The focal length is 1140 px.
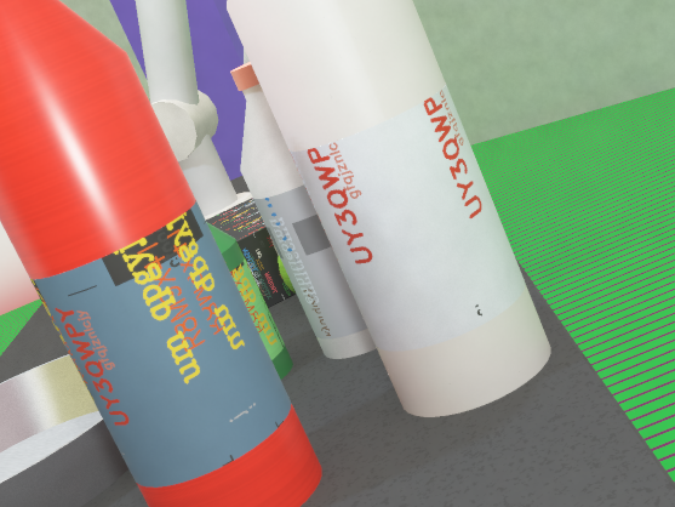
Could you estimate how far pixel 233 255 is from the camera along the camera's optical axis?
2.423 ft

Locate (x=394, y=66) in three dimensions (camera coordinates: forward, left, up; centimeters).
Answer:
(54.6, -2.7, 9.0)

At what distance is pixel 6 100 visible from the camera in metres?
0.498

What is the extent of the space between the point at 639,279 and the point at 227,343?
211.2 centimetres

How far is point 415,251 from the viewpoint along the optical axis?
22.16 inches

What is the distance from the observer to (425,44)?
566 mm

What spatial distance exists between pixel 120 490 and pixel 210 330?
0.641 ft

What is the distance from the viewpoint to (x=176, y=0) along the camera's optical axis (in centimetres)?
119.8

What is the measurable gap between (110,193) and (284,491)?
6.61 inches

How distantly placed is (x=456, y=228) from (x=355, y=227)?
5.0cm

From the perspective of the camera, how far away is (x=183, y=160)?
48.96 inches

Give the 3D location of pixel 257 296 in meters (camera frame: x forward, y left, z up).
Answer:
(0.751, 0.053, -0.028)

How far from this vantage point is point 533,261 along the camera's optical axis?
2.945 meters

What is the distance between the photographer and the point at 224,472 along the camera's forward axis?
543mm

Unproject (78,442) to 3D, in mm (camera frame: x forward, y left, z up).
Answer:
(664, 151, -110)

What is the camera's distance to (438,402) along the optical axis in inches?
23.21
